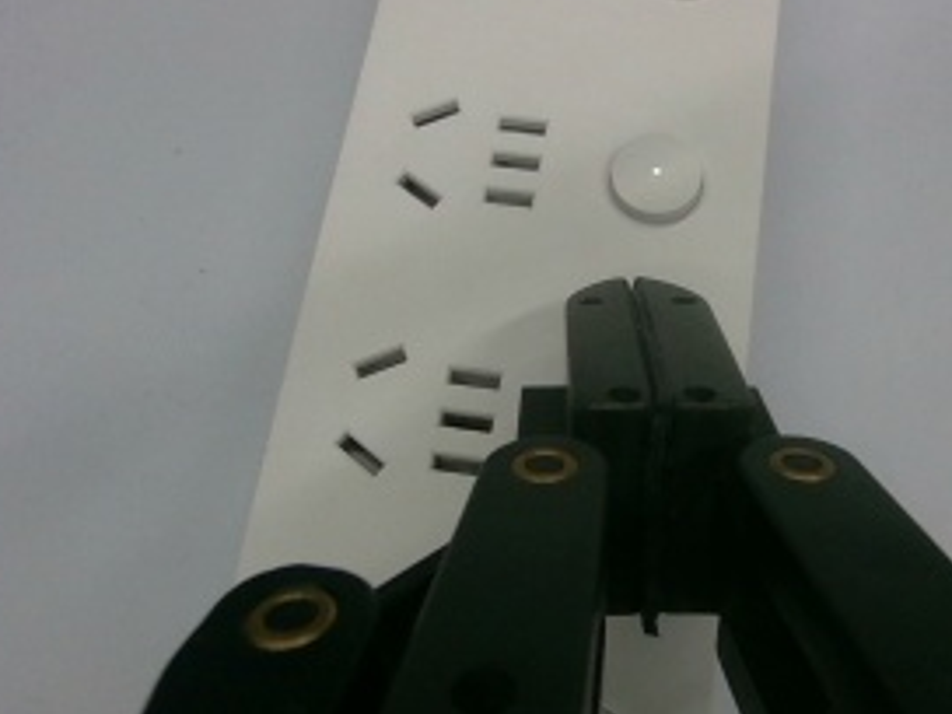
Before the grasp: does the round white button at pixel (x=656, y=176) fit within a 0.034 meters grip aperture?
Yes.
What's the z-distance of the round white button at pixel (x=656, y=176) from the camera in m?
Roughly 0.118 meters.
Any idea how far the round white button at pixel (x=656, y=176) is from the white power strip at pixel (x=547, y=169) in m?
Roughly 0.017 meters.
